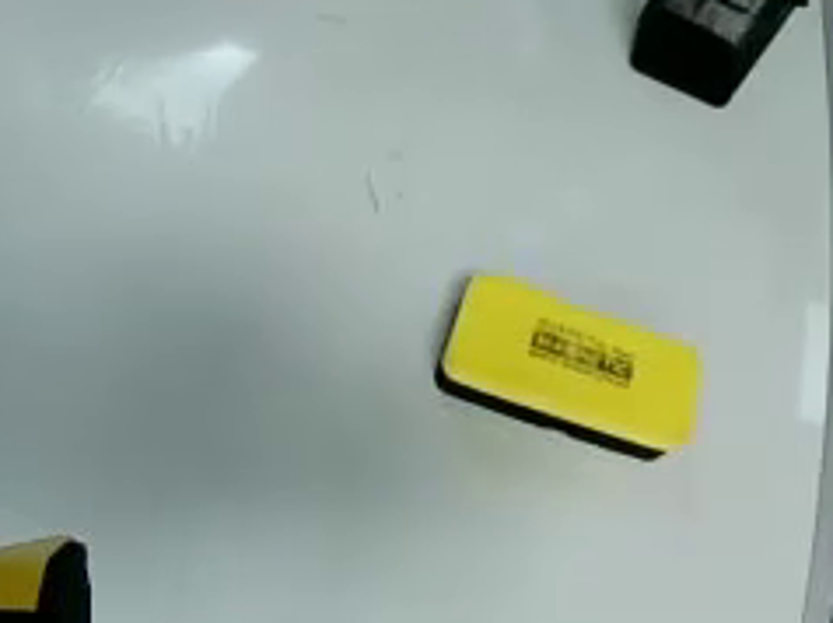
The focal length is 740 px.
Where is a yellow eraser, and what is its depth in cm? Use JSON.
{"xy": [537, 358], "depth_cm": 30.2}
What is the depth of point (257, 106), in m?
0.364
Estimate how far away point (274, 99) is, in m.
0.370
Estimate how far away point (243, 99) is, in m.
0.364
